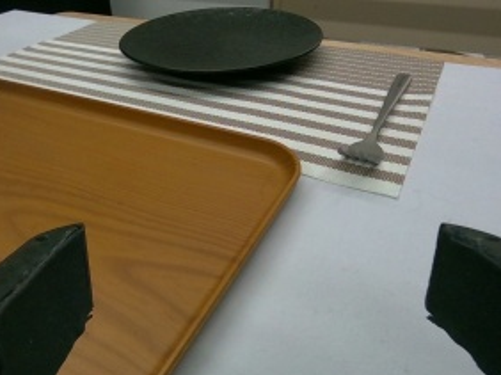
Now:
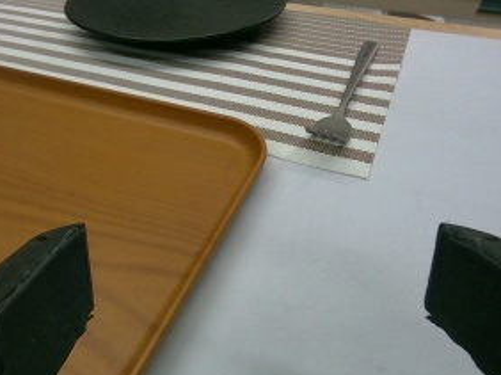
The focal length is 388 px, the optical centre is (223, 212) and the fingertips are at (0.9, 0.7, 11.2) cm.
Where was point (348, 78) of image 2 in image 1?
[381, 106]
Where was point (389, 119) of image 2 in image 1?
[421, 145]
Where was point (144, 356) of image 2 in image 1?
[179, 348]
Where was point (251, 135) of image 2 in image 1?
[286, 156]
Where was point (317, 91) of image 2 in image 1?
[350, 118]
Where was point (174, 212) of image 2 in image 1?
[213, 221]
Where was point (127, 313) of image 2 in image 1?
[168, 307]
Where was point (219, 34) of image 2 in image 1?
[258, 66]
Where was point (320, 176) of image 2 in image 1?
[352, 195]
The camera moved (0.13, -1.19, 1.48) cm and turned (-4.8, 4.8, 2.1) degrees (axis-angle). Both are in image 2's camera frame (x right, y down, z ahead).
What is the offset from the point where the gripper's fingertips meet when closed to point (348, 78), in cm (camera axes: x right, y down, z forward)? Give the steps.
Match in image 1: (381, 106)
Lens distortion: small
Without the rotation = (381, 106) rotated by (4.8, -4.8, -2.1) degrees = (343, 69)
Parallax in y = 69 - 78 = -9 px, too small to triangulate
Depth by eye: about 29.5 cm
Right of the camera = (x - centre x) * depth / focal length = (348 - 223) * 29.5 / 388 = 9.5 cm
Down from the camera = (y - centre y) * depth / focal length = (78 - 212) * 29.5 / 388 = -10.2 cm
Offset = (right, down, depth) - fingertips = (9.5, -10.2, 29.5) - (0.9, 0.7, 11.2) = (8.6, -10.9, 18.3) cm
Between the fingers? no
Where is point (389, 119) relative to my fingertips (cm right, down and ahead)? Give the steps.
Match in image 1: (421, 145)
Lens distortion: small, but the parallax is too slight for a reliable depth
Depth by eye: about 25.5 cm
Right of the camera: about 11.1 cm
Down from the camera: about -6.1 cm
Offset = (right, down, depth) - fingertips = (11.1, -6.1, 25.5) - (0.9, 0.7, 11.2) = (10.2, -6.8, 14.3) cm
Between the fingers? no
